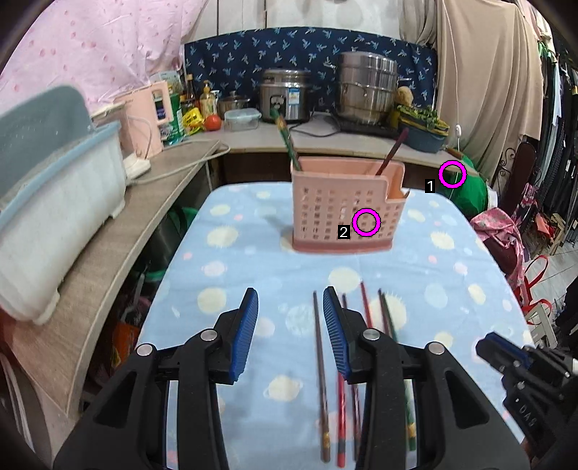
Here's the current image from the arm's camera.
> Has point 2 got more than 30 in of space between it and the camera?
no
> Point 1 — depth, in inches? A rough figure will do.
34 in
